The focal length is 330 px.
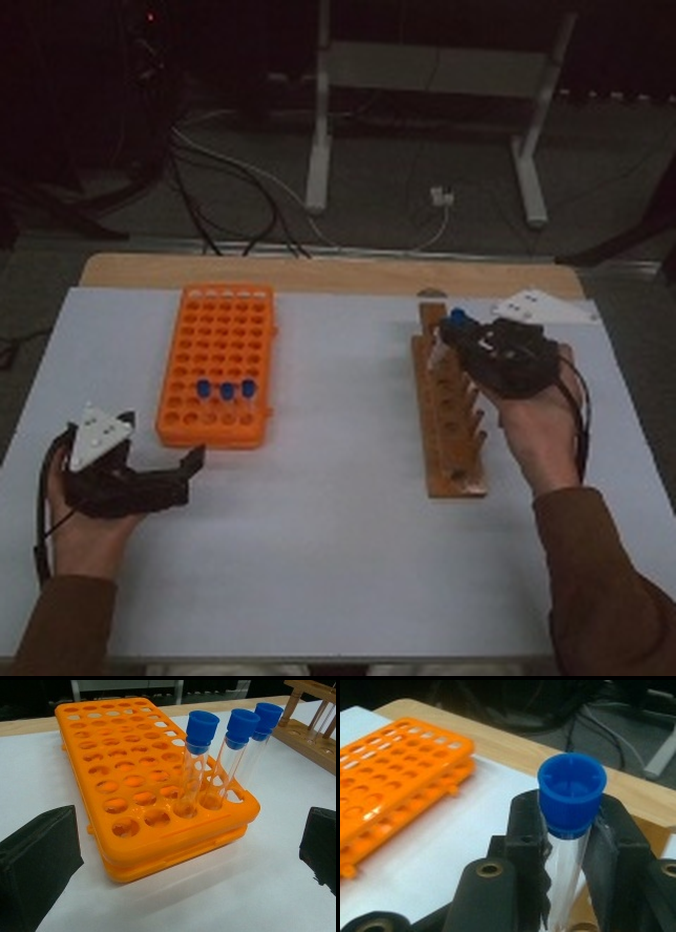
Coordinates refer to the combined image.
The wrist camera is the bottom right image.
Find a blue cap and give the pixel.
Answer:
(571,794)

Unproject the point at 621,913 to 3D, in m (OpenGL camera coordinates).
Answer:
(0.027, -0.025, -0.076)

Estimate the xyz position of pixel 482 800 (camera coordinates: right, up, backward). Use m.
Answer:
(-0.029, 0.007, -0.382)

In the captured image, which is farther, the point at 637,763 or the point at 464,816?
the point at 637,763

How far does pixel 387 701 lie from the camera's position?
1447 mm

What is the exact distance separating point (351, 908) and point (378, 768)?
0.143 m

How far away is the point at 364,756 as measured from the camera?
0.377m

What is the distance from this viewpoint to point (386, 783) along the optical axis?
0.334 meters

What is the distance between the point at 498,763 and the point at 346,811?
19.2 centimetres

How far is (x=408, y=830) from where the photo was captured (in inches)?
13.91

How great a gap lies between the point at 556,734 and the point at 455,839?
145.0 centimetres

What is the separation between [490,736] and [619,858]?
47.2 centimetres

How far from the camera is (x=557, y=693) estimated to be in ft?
4.965

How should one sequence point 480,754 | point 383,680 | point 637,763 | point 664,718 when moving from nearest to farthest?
point 480,754 → point 383,680 → point 637,763 → point 664,718

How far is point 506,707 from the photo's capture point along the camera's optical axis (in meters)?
1.600

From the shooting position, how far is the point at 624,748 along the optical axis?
1.582 metres

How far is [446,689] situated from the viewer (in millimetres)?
1575

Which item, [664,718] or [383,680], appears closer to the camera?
[383,680]

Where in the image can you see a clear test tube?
(566,882)
